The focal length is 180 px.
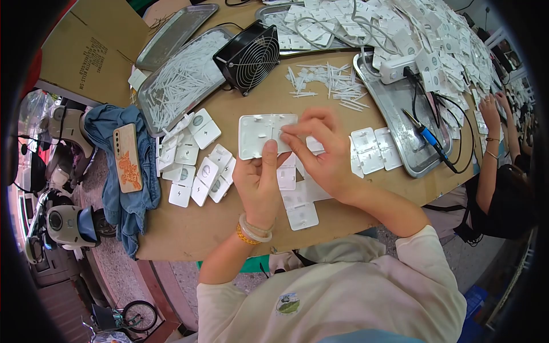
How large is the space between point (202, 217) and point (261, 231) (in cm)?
16.8

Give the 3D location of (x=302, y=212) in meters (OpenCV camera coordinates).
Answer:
(0.051, 0.076, 0.316)

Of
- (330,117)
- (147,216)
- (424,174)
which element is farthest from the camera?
(147,216)

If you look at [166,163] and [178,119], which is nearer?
[166,163]

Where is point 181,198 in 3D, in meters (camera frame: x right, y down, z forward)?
(-0.189, 0.055, 0.318)

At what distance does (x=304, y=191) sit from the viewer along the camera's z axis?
314 mm

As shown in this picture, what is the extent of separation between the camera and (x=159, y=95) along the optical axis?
13.80 inches

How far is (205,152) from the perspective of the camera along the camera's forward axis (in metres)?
0.336

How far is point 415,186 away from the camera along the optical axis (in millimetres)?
296

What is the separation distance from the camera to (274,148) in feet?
0.713

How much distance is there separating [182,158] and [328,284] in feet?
1.258

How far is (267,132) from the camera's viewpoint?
8.41 inches

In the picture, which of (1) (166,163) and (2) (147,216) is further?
(2) (147,216)

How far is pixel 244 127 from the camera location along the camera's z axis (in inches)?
7.52

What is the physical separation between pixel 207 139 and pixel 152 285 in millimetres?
1719

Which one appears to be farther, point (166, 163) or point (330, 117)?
point (166, 163)

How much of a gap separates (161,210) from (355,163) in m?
0.434

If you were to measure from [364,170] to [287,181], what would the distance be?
15.2 centimetres

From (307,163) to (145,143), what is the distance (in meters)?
0.353

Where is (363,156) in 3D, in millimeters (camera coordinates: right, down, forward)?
(173, -29, 309)

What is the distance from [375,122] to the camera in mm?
313

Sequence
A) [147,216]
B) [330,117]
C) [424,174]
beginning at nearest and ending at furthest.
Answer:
[330,117], [424,174], [147,216]

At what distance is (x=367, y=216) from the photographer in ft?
1.000
